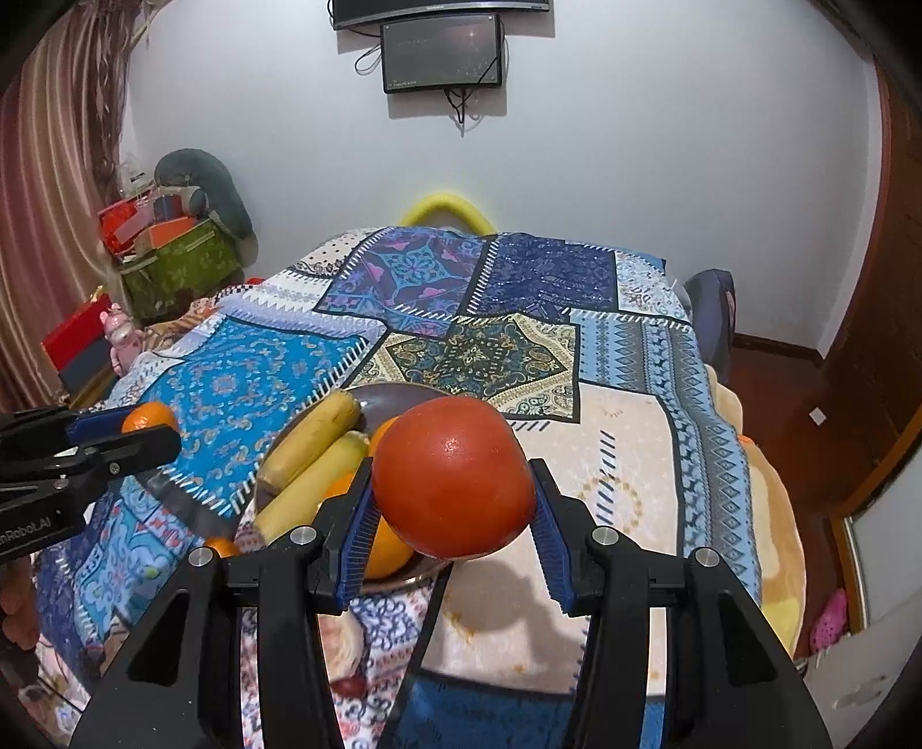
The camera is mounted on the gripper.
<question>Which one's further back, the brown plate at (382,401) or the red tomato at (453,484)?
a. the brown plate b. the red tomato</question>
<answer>a</answer>
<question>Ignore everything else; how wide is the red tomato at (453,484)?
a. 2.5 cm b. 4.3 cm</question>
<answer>b</answer>
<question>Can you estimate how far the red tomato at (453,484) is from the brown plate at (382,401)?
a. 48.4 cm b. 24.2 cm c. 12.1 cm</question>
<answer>b</answer>
